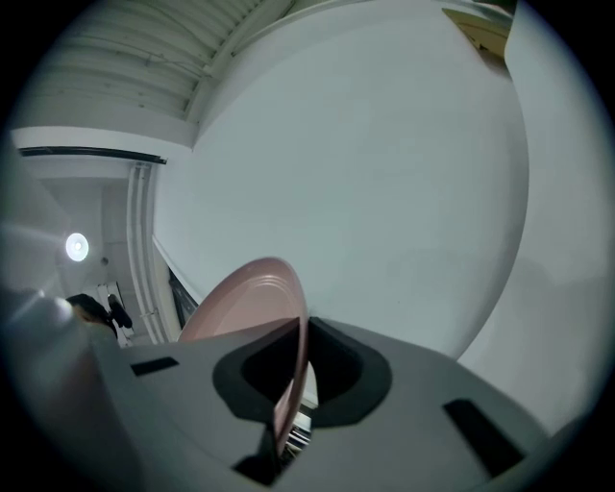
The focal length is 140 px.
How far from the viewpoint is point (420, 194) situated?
294mm

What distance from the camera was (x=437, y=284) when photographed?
28.8cm

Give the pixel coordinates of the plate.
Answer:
(245, 297)

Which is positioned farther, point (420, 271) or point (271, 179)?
point (271, 179)

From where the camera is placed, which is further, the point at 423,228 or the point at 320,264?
the point at 320,264

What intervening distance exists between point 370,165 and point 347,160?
67 millimetres

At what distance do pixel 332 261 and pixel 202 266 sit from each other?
0.877 m

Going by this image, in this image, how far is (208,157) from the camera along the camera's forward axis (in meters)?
0.720

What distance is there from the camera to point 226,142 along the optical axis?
2.046ft

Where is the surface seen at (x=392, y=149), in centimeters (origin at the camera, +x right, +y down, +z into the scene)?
(22.2, -25.8, 30.9)

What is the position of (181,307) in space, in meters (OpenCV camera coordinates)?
(-2.221, 1.054, 1.929)

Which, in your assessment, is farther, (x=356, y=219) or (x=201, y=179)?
(x=201, y=179)

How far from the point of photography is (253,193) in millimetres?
546

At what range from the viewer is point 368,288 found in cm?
37.6

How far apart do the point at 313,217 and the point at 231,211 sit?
43.2 cm

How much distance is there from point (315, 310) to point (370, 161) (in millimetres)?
482

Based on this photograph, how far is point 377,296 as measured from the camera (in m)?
0.366

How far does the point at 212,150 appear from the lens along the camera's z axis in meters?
0.691
